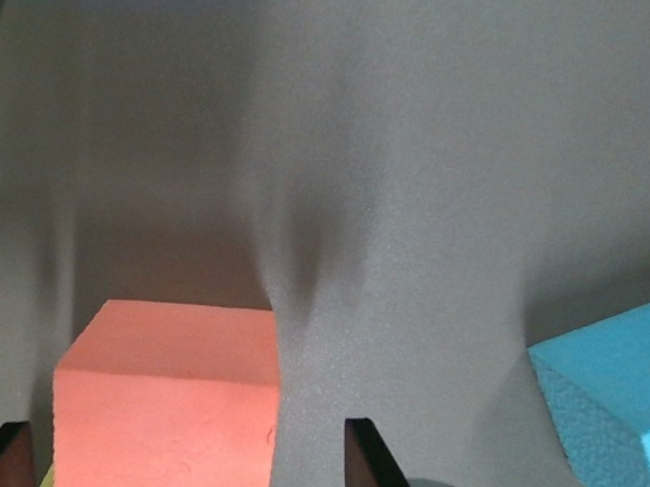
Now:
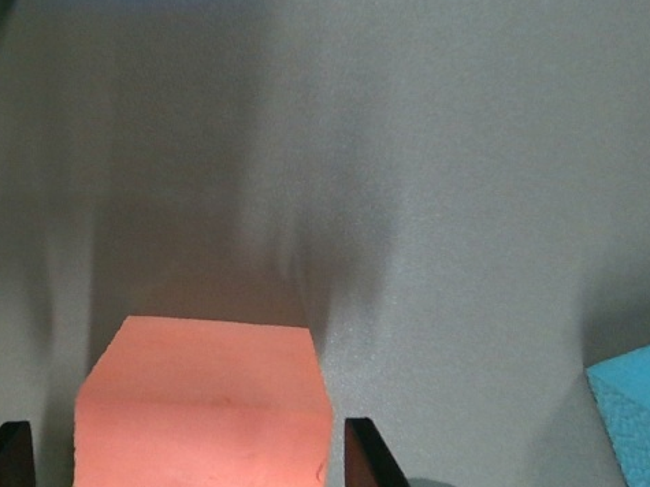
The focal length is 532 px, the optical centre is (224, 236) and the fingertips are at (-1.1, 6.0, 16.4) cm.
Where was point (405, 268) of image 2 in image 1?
[362, 256]
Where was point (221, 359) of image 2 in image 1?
[188, 337]
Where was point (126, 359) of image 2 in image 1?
[103, 336]
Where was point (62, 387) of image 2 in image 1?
[48, 364]
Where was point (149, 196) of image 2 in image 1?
[130, 187]
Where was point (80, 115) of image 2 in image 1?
[64, 113]
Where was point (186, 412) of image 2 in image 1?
[151, 382]
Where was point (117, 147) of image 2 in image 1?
[99, 141]
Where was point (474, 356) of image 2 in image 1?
[426, 337]
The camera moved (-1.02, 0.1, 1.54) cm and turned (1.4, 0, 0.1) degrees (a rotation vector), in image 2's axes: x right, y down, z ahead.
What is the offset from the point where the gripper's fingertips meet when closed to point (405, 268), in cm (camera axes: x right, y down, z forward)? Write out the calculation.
Match in image 1: (362, 256)
Lens distortion: small
With the camera's turn undone = (362, 256) rotated by (-1.4, 0, -0.1) degrees = (362, 269)
Parallax in x = 362 - 405 = -43 px
Pixels from centre = 362 - 224 = 138 px
Depth = (focal length × move right - pixels from centre × move ahead) / parallax = (532 × (-1.02) - 138 × 1.54) / (-43) = (-542.64 - 212.52) / (-43) = -755.16 / (-43) = 17.6 cm
Right of the camera = (x - centre x) × depth / focal length = (405 - 224) × 17.6 / 532 = 6.0 cm
Down from the camera = (y - centre y) × depth / focal length = (268 - 236) × 17.6 / 532 = 1.1 cm
From the fingertips = (right, down, depth) - fingertips = (6.0, 1.1, 17.6) - (-1.1, 6.0, 16.4) = (7.1, -4.9, 1.2) cm
Would closing now pinch that exact spot? no
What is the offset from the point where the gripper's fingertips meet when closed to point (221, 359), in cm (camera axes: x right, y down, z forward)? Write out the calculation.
Match in image 1: (188, 337)
Lens distortion: small
With the camera's turn undone = (188, 337) rotated by (-1.4, 0, -0.1) degrees = (188, 351)
Parallax in x = 188 - 221 = -33 px
Pixels from centre = 188 - 224 = -36 px
Depth = (focal length × move right - pixels from centre × move ahead) / parallax = (532 × (-1.02) - (-36) × 1.54) / (-33) = (-542.64 - (-55.44)) / (-33) = -487.2 / (-33) = 14.8 cm
Right of the camera = (x - centre x) × depth / focal length = (221 - 224) × 14.8 / 532 = -0.1 cm
Down from the camera = (y - centre y) × depth / focal length = (359 - 236) × 14.8 / 532 = 3.4 cm
From the fingertips = (right, down, depth) - fingertips = (-0.1, 3.4, 14.8) - (-1.1, 6.0, 16.4) = (1.0, -2.6, -1.6) cm
Would closing now pinch that exact spot? no
